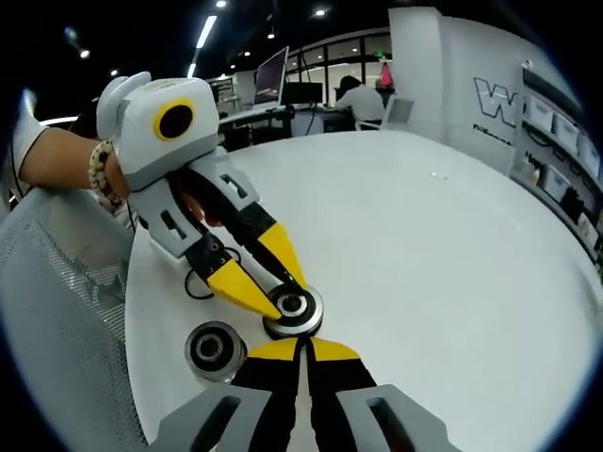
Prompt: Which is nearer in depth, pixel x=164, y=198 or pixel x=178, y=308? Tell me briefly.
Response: Pixel x=164, y=198, I think.

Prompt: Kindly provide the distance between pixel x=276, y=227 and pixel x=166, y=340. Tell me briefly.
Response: Just about 13.0 centimeters.

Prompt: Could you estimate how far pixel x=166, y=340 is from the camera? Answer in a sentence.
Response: The camera is 11.7 centimeters from pixel x=166, y=340.

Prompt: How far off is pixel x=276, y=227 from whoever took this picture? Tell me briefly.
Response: Somewhere near 13.4 centimeters.

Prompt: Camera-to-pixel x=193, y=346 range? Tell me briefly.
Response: About 10.0 centimeters from the camera.

